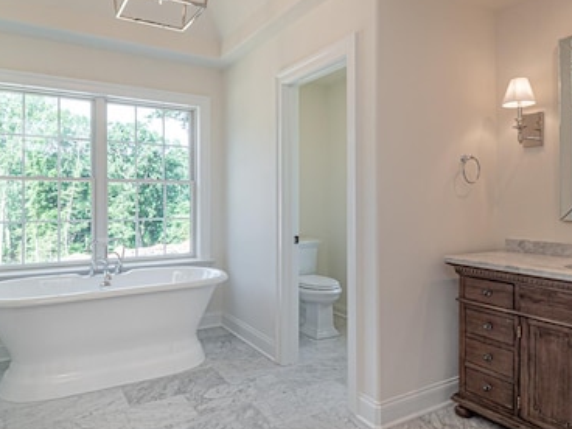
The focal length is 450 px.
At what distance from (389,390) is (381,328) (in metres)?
0.35

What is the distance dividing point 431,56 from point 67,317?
2.73 m

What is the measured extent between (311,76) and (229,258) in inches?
76.5

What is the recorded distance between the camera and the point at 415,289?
261 cm

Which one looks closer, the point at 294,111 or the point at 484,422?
the point at 484,422

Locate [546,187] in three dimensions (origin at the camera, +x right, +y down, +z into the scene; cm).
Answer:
(157, -17, 270)

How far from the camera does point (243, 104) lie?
3926mm

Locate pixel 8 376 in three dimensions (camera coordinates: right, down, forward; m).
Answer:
(-1.75, 1.02, 2.93)

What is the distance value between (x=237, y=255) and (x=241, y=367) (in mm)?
1074

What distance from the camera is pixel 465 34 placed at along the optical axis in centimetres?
279

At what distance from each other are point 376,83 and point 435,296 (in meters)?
1.29

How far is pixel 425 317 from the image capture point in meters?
2.65

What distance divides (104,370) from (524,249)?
2.81 metres

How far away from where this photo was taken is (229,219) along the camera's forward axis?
4.25 meters

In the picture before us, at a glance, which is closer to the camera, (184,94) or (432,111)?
(432,111)

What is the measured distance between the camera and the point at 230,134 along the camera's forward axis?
418 centimetres

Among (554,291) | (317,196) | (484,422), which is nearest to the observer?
(554,291)

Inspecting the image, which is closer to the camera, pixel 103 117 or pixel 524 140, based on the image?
pixel 524 140

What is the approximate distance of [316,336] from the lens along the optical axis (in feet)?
13.2

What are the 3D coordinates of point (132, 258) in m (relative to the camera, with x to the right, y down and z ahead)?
(-1.33, 0.38, 3.99)

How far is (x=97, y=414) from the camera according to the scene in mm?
2653

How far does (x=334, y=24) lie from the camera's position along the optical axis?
108 inches

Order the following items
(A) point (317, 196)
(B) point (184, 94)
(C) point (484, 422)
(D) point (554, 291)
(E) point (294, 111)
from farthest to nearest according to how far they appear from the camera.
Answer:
(A) point (317, 196) > (B) point (184, 94) > (E) point (294, 111) > (C) point (484, 422) > (D) point (554, 291)
